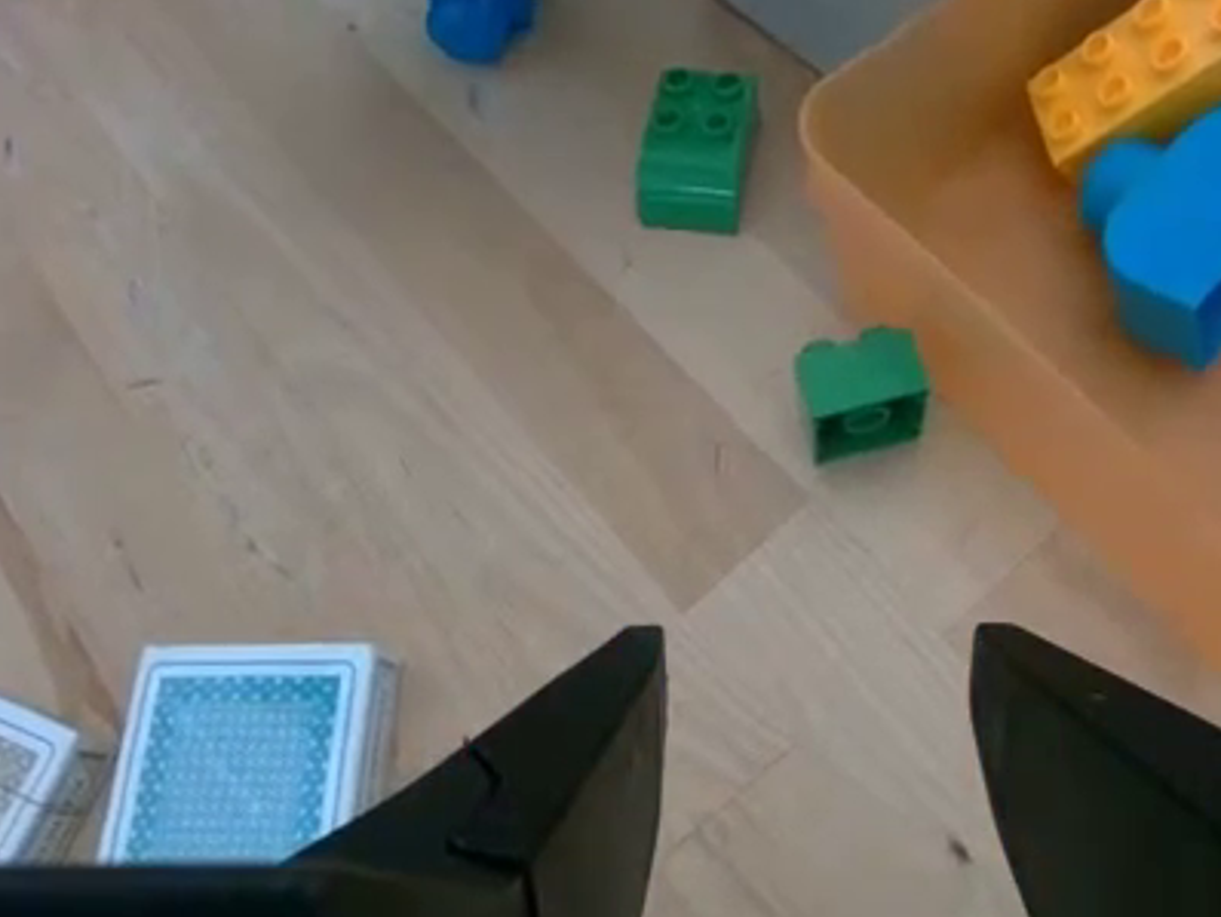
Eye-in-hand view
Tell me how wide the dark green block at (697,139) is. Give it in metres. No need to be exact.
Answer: about 0.03 meters
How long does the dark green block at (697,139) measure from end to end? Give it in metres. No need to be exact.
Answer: about 0.05 meters
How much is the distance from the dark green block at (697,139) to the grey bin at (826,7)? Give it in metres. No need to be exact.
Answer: about 0.05 meters
